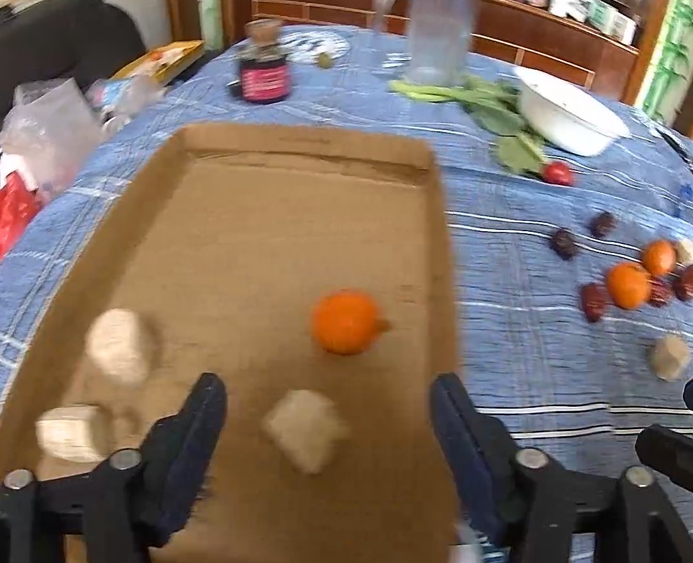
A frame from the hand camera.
**Question:** Which is further into the scene, point [393, 244] or point [72, 278]?
**Answer:** point [393, 244]

**Question:** What is the distance between the camera and point [102, 39]? A rough figure will do.
**Answer:** around 84 cm

**Question:** Depth check: which is nearer the camera, point [350, 562] or point [131, 269]?
**Answer:** point [350, 562]

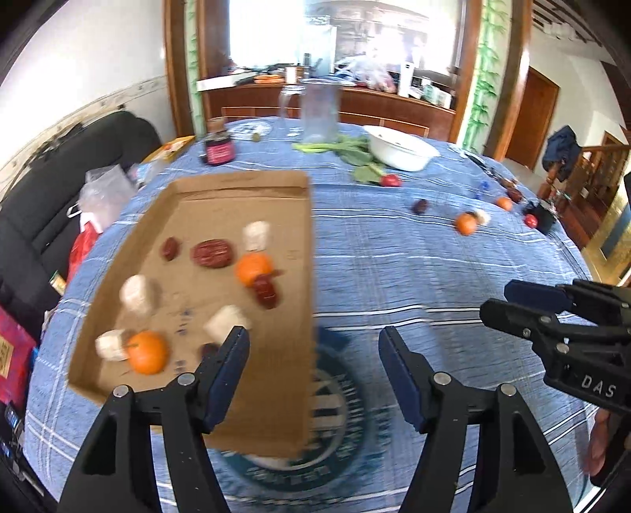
**Question:** Which is further into the scene, point [316, 248] or point [127, 382]?
**Answer:** point [316, 248]

**Question:** What is the distance between the camera and point [210, 237]? A rough figure will do.
**Answer:** around 26 cm

**Question:** Depth check: which is nearer the camera, point [305, 200] or point [406, 435]?
**Answer:** point [406, 435]

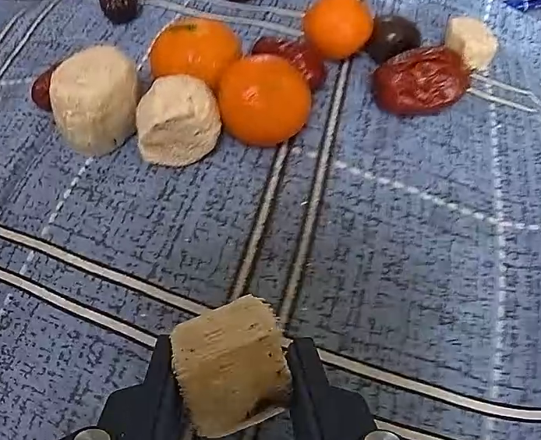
**Question:** Which is further into the scene, point [274, 370] or point [419, 243]?
**Answer:** point [419, 243]

**Question:** What is the distance between the camera and point [143, 158]? A rough figure will do.
**Answer:** around 16 cm

**Question:** Depth check: which is nearer the camera, point [359, 182] or point [73, 1]?
**Answer:** point [359, 182]

